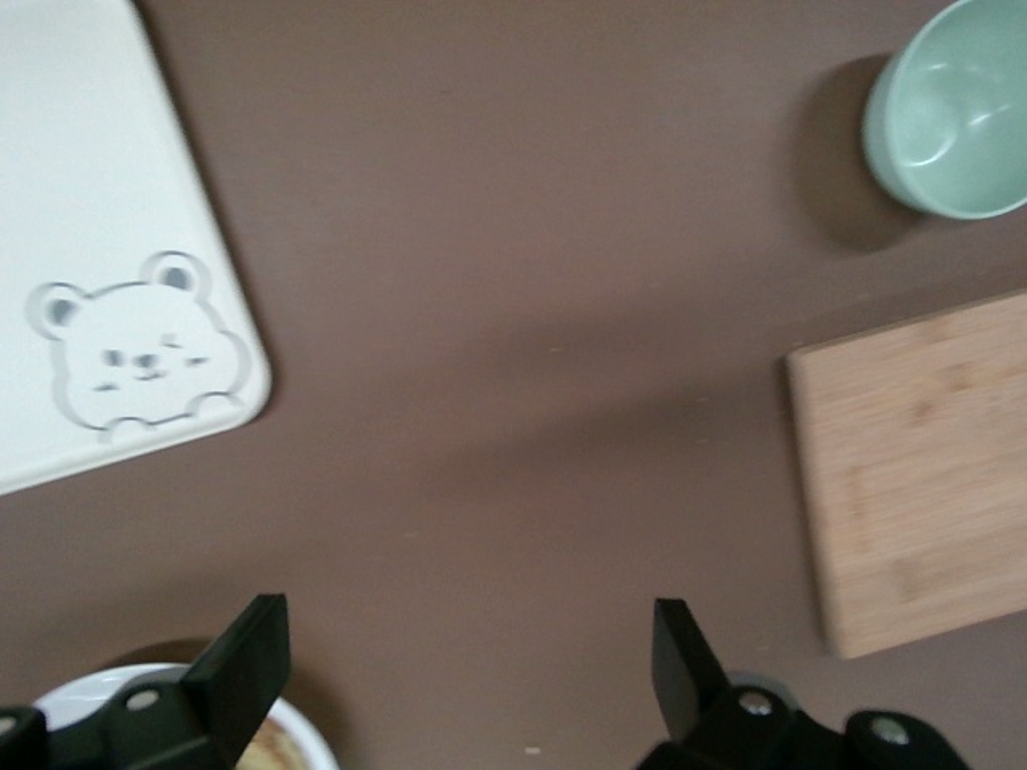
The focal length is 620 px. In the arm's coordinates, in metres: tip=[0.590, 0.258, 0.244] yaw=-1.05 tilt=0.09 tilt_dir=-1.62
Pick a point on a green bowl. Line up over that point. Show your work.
Green bowl: pixel (947, 108)
Spot straight below the gripper: (469, 417)
Gap right in the picture ≈ 0.302 m
Gap up in the picture ≈ 0.191 m
Picture right, in the arm's axes = (cos(yaw), sin(yaw)) = (cos(-1.05), sin(-1.05)) = (0.498, -0.867)
Picture up, in the arm's axes = (-sin(yaw), cos(yaw)) = (0.867, 0.498)
Move = gap right × picture right + gap up × picture up = 0.302 × (0.498, -0.867) + 0.191 × (0.867, 0.498) = (0.316, -0.167) m
Goal = tip + move = (0.590, 0.258) + (0.316, -0.167) = (0.906, 0.091) m
Distance to move = √(0.316² + (-0.167)²) = 0.357 m
Lined up before the move (within 0.02 m)? 0.357 ≥ 0.02, so no
